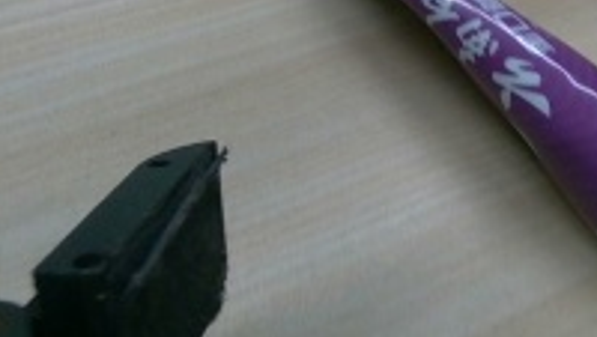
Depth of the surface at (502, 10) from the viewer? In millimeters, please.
143 millimeters

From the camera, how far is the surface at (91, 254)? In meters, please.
0.072 meters

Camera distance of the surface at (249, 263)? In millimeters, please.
144 millimeters

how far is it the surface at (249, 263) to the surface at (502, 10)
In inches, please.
3.2 inches

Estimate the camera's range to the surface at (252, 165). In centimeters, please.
15.4 centimeters

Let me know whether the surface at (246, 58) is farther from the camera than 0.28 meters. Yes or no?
no

